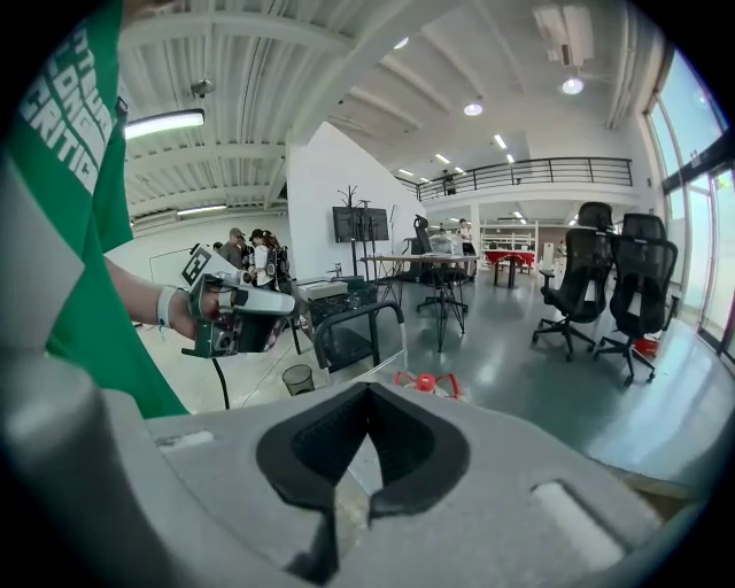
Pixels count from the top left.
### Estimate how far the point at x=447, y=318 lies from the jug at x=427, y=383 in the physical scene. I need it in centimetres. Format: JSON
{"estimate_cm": 156.0}

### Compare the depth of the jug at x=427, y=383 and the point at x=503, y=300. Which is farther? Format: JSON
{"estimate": "point at x=503, y=300"}

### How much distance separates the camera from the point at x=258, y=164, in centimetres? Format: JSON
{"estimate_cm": 236.6}

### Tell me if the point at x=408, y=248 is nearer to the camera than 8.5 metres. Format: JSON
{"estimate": true}

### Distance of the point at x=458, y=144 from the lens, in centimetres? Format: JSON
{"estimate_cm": 484.6}

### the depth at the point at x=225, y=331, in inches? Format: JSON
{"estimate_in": 8.4}

